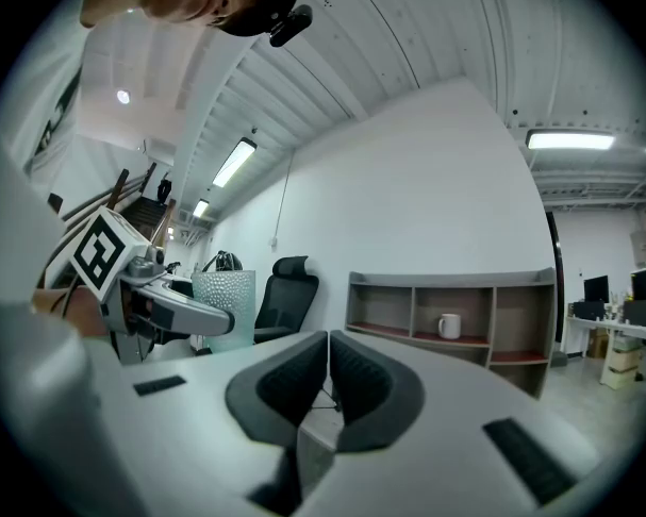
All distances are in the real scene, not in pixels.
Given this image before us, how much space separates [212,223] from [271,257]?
4057 mm

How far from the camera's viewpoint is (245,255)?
2.000 meters

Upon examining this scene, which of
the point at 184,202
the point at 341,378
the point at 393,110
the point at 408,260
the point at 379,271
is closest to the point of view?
the point at 341,378

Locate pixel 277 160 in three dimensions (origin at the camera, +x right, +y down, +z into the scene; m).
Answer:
(-0.658, -1.399, 2.025)

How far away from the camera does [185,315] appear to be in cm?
11.5

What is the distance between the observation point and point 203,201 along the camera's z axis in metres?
2.695

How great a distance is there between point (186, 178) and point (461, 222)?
12.779 ft

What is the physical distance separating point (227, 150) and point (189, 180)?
53.73 inches

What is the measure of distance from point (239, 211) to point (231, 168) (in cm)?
101.6

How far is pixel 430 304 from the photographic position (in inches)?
24.51

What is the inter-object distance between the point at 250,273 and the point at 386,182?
3.184 ft

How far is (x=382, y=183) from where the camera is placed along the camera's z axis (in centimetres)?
88.9

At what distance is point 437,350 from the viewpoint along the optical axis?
514mm

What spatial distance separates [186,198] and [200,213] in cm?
53.7

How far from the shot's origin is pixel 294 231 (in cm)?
137.5

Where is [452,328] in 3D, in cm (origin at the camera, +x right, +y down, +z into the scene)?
(47.4, 26.1, 47.1)

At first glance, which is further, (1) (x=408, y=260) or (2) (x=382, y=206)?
(2) (x=382, y=206)

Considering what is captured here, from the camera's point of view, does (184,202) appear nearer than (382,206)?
No

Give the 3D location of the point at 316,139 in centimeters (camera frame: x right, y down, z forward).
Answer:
(-7.4, -129.2, 150.5)

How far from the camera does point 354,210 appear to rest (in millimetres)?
990

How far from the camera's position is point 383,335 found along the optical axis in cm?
66.3

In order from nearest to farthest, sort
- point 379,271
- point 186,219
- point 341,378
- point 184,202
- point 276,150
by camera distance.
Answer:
point 341,378 → point 379,271 → point 276,150 → point 184,202 → point 186,219

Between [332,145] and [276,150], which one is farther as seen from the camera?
[276,150]
